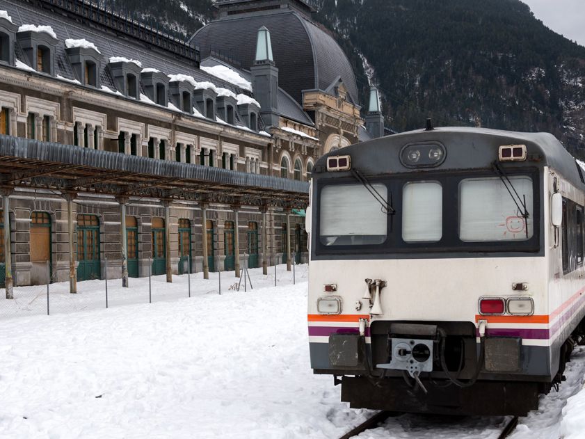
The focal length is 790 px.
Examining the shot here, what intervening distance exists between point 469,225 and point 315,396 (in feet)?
12.0

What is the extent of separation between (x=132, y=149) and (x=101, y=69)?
3.84 meters

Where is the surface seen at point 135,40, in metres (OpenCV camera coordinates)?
(-8.52, -9.73, 42.45)

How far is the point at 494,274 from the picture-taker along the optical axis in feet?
27.7

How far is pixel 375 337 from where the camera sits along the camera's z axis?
8.81 m

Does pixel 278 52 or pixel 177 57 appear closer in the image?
pixel 177 57

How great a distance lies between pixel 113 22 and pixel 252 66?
37.4 ft

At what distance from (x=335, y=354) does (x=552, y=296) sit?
7.96 ft

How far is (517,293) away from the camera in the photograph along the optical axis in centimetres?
836

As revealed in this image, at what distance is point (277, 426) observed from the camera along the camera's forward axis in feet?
29.8

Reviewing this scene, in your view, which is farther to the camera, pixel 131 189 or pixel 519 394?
pixel 131 189

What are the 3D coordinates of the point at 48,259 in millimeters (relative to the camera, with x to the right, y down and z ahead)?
(-9523, 1547, 30410)

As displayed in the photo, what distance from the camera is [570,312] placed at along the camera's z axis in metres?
10.3

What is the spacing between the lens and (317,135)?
54627 millimetres

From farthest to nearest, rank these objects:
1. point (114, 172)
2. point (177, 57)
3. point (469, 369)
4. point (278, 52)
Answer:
point (278, 52), point (177, 57), point (114, 172), point (469, 369)

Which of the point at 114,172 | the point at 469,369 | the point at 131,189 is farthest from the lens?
the point at 131,189

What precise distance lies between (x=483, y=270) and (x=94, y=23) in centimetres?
3492

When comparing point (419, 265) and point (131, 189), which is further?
point (131, 189)

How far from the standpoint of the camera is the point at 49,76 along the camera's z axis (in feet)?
97.2

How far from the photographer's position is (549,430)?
8756 millimetres

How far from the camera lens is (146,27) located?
45.0 metres

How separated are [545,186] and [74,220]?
24620mm

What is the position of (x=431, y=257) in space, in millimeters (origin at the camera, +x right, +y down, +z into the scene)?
(1514, 409, 8676)
